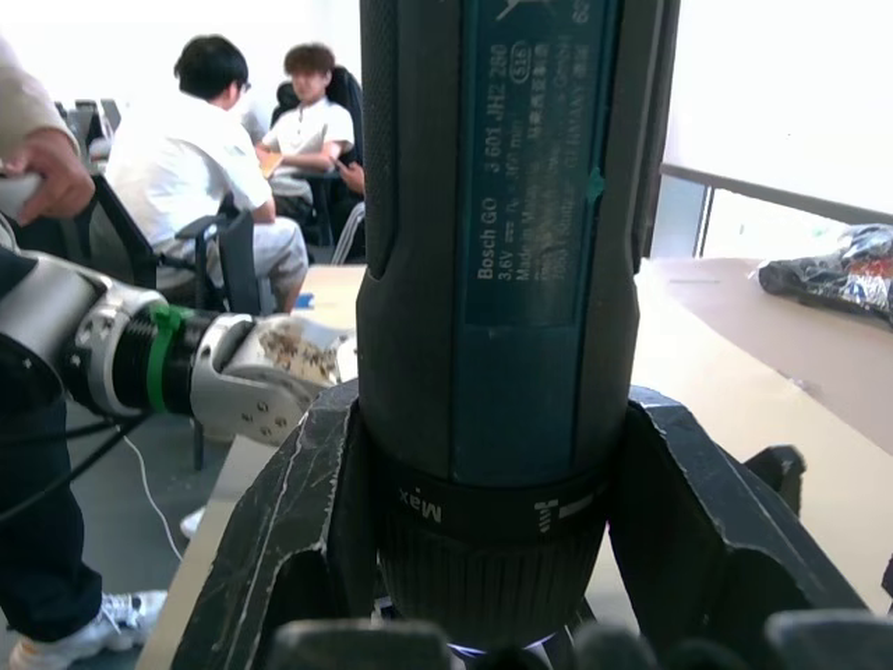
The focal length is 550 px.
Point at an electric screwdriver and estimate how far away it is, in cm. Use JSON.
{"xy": [516, 112], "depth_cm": 5.7}
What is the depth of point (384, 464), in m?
0.08
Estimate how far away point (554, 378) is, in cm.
6.5
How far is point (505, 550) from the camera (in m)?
0.07
